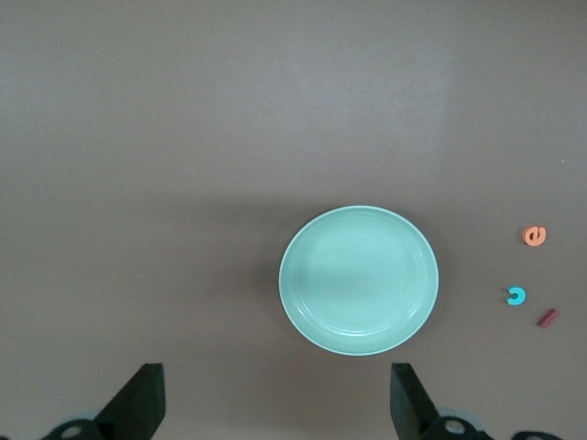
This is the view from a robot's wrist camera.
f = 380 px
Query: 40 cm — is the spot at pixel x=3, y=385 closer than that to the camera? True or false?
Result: False
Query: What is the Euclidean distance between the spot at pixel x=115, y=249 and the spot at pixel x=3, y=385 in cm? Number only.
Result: 28.4
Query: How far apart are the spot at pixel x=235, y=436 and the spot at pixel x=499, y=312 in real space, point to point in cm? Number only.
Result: 41.3
